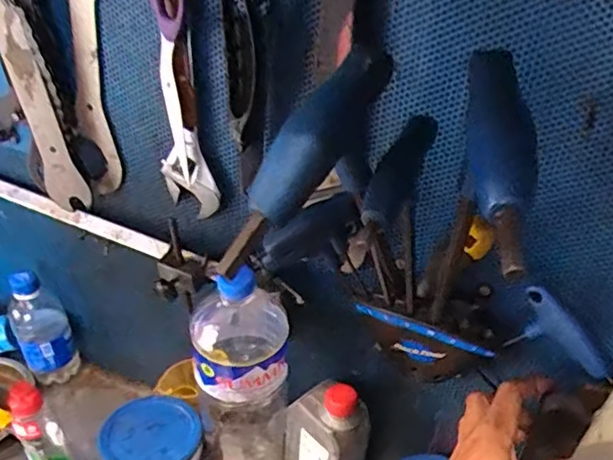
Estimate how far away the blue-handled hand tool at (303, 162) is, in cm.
30.4
